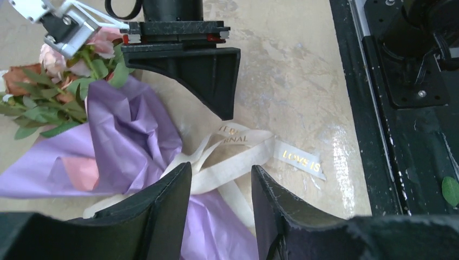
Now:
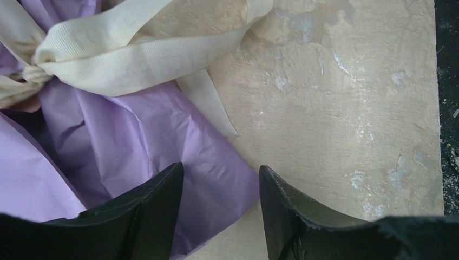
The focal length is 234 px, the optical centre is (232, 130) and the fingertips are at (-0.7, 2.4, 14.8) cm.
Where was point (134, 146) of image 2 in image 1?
[194, 230]
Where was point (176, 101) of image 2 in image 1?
[222, 206]
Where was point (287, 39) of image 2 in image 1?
[284, 168]
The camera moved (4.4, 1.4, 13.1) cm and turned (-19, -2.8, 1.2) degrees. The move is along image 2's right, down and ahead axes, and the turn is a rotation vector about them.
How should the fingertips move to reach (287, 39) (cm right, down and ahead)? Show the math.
Same point in image 1: (284, 168)
Lens distortion: small
Without the rotation = (284, 168) rotated by (19, 2.8, -1.2) degrees = (296, 88)
Parallax in y = 88 - 39 = 49 px
Pixels from centre = 88 - 130 = -42 px
Depth = (focal length * move down - pixels from centre * move ahead) / parallax = (234 * 1.4 - (-42) * 13.1) / 49 = (327.6 - (-550.2)) / 49 = 877.8 / 49 = 17.9 cm
Right of the camera = (x - centre x) * depth / focal length = (287 - 232) * 17.9 / 234 = 4.2 cm
Down from the camera = (y - centre y) * depth / focal length = (39 - 130) * 17.9 / 234 = -7.0 cm
From the fingertips = (right, down, depth) - fingertips = (4.2, -7.0, 17.9) - (-0.7, 2.4, 14.8) = (4.9, -9.4, 3.1) cm
If I closed now, would that point be between the fingertips? no
